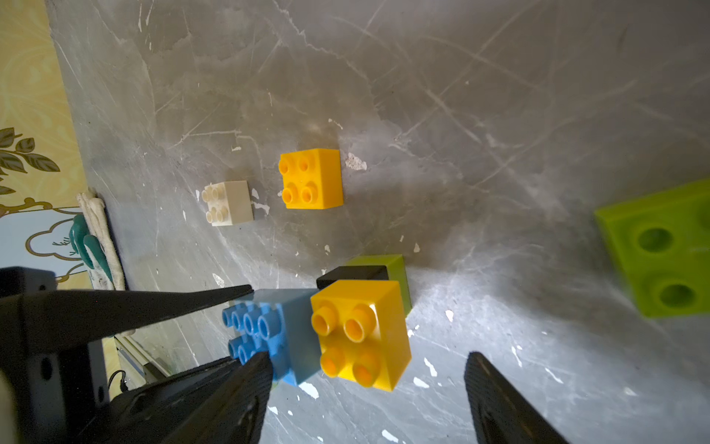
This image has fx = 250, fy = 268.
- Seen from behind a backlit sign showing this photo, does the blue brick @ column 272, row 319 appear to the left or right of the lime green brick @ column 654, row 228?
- Right
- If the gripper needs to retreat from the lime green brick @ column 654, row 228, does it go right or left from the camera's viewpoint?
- Left
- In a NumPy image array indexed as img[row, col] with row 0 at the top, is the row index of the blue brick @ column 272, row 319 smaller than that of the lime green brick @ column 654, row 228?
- No
